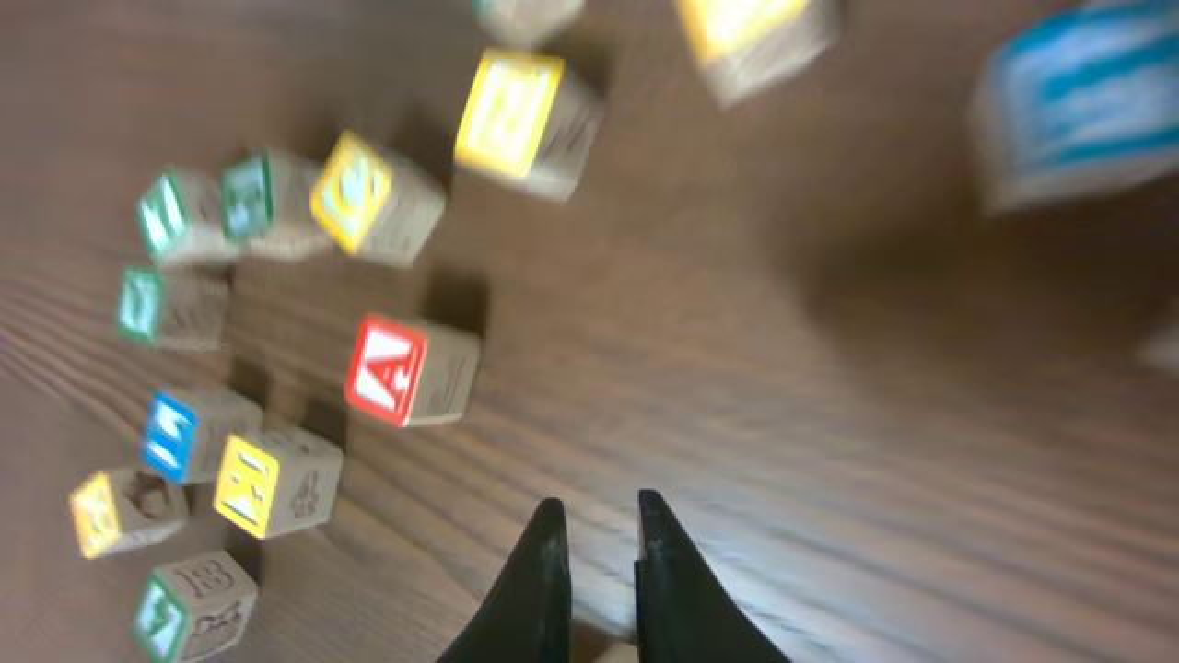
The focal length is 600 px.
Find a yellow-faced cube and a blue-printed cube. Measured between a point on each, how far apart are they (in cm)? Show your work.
Yellow-faced cube: at (280, 463), depth ≈ 21.4 cm
Blue-printed cube: at (194, 417), depth ≈ 23.6 cm
Gap in the image plane ≈ 4.8 cm
Depth gap = 23.6 - 21.4 = 2.2 cm
Distance = √(gap in the image plane² + depth gap²) = √(4.8² + 2.2²) = 5.3 cm
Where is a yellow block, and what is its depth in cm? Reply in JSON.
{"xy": [518, 80], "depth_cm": 17.7}
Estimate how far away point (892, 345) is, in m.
0.156
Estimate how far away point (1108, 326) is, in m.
0.137
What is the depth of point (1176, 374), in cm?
13.1
